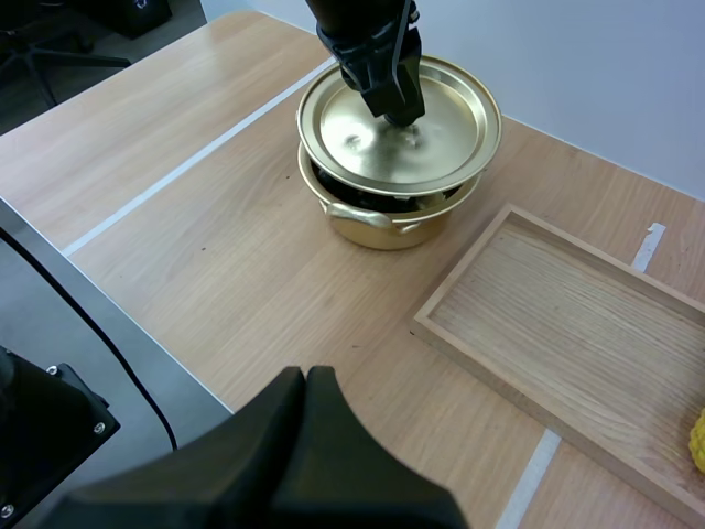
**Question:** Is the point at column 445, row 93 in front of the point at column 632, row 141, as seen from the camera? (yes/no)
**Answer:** yes

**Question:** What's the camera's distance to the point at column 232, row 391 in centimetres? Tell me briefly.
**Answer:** Maybe 33.9 centimeters.

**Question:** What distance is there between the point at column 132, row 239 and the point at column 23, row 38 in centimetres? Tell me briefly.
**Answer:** Best guess: 179.2 centimeters.

